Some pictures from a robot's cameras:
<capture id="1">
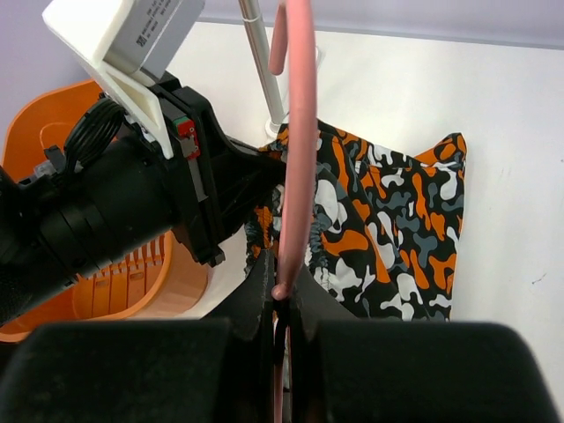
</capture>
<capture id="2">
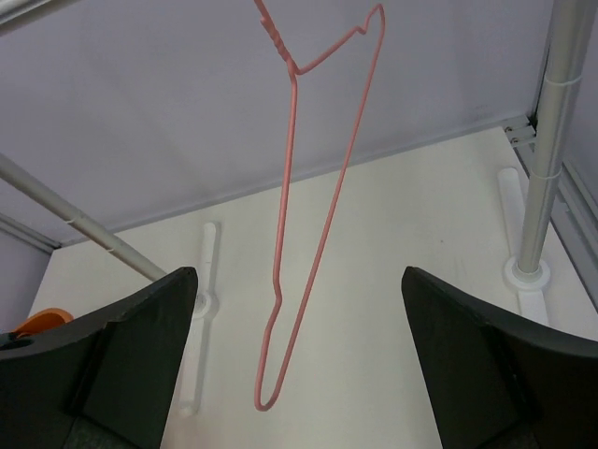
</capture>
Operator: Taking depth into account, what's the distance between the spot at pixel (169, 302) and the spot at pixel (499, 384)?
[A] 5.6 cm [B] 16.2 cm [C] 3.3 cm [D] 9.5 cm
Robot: D
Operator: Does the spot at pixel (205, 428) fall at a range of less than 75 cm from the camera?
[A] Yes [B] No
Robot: A
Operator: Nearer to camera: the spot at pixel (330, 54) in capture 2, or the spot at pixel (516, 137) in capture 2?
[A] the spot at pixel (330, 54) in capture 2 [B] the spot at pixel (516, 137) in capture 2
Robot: A
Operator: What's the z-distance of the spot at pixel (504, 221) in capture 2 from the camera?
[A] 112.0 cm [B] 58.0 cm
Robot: B
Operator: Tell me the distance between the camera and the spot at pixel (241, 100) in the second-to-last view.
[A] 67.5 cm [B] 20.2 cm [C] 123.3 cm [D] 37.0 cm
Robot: A
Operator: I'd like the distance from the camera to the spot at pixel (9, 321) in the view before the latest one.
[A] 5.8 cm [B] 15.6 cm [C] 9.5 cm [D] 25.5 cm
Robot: B
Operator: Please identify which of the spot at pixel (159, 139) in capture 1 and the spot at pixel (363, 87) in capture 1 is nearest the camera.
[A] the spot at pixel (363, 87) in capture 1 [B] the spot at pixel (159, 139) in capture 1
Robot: B
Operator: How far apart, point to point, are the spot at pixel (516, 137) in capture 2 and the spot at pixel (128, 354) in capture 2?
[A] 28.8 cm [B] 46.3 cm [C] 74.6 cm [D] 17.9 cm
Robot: C
